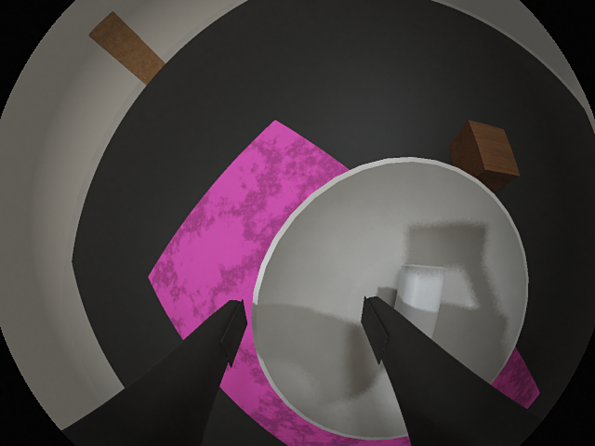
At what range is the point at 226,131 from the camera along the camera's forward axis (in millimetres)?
186

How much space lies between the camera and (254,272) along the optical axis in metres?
0.15

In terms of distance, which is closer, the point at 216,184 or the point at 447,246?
the point at 447,246

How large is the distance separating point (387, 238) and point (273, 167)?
0.11m

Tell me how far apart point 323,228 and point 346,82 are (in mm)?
161

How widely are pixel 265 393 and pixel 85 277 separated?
469mm

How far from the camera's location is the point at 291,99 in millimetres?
174

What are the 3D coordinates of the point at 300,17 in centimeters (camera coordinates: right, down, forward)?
(0.6, -39.0, 22.4)

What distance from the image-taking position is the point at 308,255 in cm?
11.7

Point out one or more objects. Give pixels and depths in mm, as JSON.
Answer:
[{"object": "cube", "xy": [484, 154], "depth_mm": 82}, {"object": "bowl", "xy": [366, 258], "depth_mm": 125}, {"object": "plug", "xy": [420, 295], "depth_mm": 88}]

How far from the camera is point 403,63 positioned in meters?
0.15

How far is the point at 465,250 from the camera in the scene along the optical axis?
0.10 meters

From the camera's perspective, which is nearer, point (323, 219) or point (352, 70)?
point (323, 219)

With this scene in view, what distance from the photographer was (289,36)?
20.9 cm

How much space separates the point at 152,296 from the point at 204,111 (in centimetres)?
23.7

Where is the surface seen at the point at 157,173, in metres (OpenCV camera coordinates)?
(-0.184, -0.065, 0.207)

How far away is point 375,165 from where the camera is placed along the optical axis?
0.10 m

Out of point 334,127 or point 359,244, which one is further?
point 334,127
